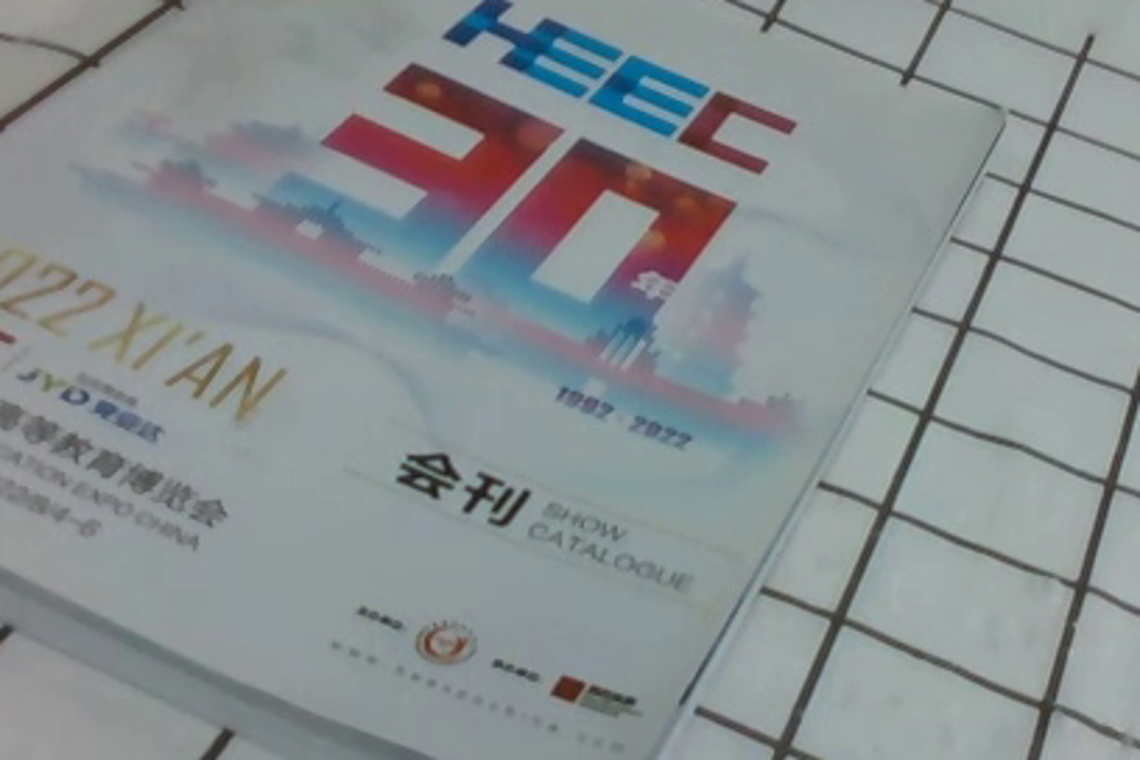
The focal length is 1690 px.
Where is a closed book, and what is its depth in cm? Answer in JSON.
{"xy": [406, 303], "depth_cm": 38.8}
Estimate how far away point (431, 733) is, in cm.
30.7
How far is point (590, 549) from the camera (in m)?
0.348
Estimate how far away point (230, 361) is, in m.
0.364
